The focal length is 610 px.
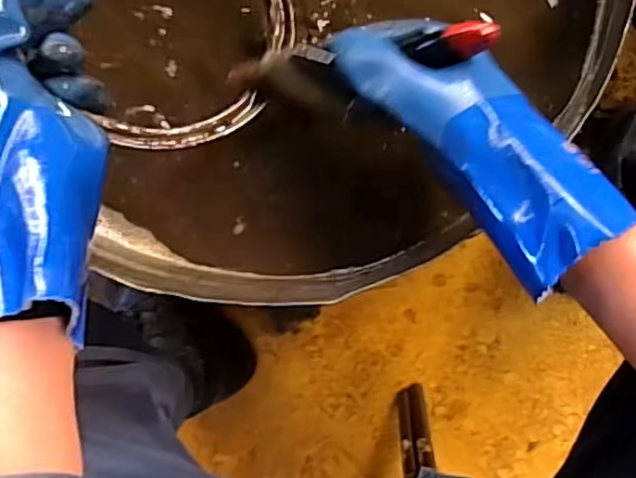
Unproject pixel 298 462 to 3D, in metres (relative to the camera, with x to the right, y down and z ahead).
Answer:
(-0.009, 0.265, 0.805)

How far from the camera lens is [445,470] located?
78.1cm

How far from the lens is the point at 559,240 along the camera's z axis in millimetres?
306

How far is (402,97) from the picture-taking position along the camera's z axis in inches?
13.76

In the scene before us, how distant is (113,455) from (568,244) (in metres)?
0.28

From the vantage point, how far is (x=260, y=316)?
0.79 m

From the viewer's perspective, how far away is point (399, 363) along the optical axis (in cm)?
78.7

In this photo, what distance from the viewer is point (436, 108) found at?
1.131ft

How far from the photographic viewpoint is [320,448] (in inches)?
31.70

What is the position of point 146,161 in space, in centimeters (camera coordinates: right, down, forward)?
(-12.0, -6.1, 49.6)

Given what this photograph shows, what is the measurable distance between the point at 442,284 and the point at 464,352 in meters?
0.09

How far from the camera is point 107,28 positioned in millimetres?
484

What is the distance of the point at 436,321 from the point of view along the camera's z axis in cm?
77.5

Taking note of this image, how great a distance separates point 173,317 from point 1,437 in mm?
381

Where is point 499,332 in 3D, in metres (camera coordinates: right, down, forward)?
(0.236, 0.119, 0.763)

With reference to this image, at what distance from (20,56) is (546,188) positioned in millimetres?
296

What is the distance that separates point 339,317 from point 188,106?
37.8cm
